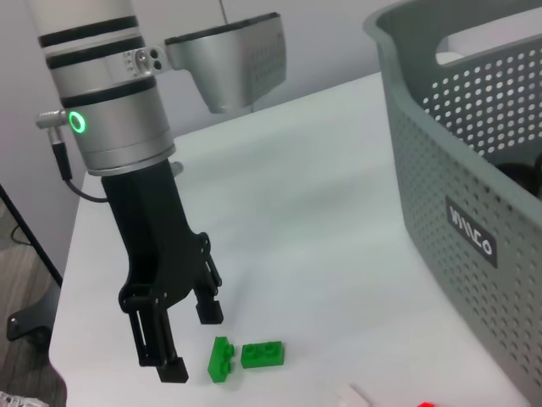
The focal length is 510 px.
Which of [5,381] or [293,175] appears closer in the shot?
[293,175]

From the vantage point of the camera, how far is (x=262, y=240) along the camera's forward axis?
1.695 ft

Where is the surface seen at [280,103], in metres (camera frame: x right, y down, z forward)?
(0.007, -0.164, 0.819)

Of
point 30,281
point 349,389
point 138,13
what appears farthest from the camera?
point 30,281

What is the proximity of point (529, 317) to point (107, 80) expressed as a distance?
0.873 feet

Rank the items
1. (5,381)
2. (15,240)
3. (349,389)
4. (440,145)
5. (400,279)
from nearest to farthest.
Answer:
(440,145)
(349,389)
(400,279)
(5,381)
(15,240)

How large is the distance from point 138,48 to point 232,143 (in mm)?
407

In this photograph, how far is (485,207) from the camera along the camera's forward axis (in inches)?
11.03

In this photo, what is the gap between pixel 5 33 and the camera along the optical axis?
26.82 inches

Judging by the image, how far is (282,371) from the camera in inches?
15.04

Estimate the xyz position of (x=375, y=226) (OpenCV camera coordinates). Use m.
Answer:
(0.095, 0.020, 0.489)

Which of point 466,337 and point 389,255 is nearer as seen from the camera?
point 466,337

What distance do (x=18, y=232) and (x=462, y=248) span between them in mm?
2184

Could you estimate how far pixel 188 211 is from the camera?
597 millimetres

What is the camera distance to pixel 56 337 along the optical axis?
476 mm

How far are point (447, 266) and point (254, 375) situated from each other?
6.38 inches

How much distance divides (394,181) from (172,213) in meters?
0.282

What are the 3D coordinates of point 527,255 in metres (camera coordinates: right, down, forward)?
(0.123, 0.025, 0.255)

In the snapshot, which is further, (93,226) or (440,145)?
(93,226)

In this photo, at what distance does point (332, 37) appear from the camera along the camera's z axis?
78.4cm

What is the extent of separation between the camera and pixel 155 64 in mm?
314

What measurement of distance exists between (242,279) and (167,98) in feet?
1.303

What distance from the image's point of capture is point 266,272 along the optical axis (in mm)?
476
